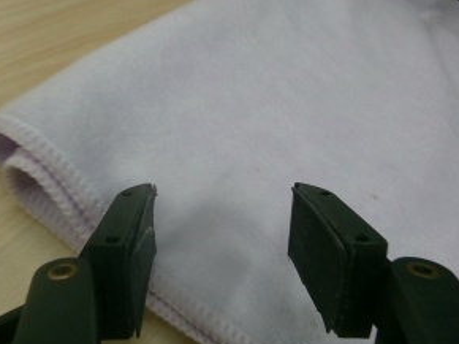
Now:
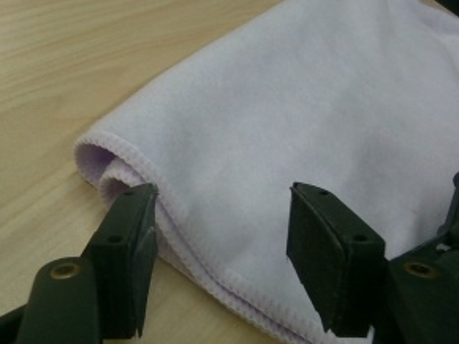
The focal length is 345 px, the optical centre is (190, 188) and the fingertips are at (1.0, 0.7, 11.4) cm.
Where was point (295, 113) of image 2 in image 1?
[247, 93]
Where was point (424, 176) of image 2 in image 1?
[393, 162]
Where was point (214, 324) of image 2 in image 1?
out of view
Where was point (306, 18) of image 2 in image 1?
out of view
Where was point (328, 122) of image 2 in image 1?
[284, 103]
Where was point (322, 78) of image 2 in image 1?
[281, 56]
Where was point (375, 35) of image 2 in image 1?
[347, 10]
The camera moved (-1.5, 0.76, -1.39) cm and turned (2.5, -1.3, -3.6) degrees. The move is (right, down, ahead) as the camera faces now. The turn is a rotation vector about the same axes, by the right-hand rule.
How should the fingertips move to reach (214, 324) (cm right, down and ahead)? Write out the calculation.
Same point in image 1: out of view, so can't triangulate
Depth by eye ≈ 12.6 cm
Right of the camera = (x - centre x) · depth / focal length = (214 - 190) · 12.6 / 345 = 0.9 cm
Down from the camera = (y - centre y) · depth / focal length = (324 - 188) · 12.6 / 345 = 5.0 cm
From the fingertips = (right, down, depth) - fingertips = (0.9, 5.0, 12.6) - (1.0, 0.7, 11.4) = (-0.1, 4.3, 1.2) cm
Between the fingers? no
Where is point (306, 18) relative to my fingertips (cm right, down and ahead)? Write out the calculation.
Same point in image 1: out of view, so can't triangulate
Depth by eye ≈ 22.3 cm
Right of the camera ≈ 7.6 cm
Down from the camera ≈ -11.1 cm
From the fingertips = (right, down, depth) - fingertips = (7.6, -11.1, 22.3) - (1.0, 0.7, 11.4) = (6.6, -11.8, 10.9) cm
Between the fingers? no
